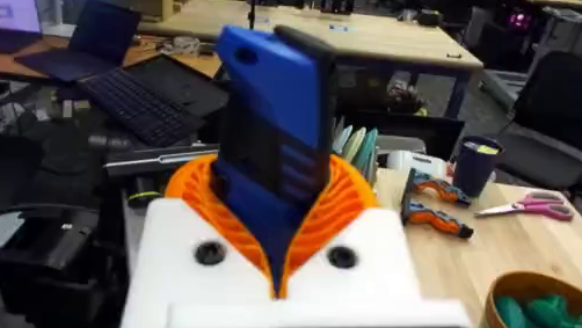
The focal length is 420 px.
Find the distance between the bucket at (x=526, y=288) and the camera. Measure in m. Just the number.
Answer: 0.54
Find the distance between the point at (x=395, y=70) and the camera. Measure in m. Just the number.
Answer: 2.17
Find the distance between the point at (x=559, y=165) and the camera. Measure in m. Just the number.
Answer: 1.94
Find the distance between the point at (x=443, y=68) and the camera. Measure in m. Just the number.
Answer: 2.16
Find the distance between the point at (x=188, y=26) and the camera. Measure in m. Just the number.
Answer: 2.15
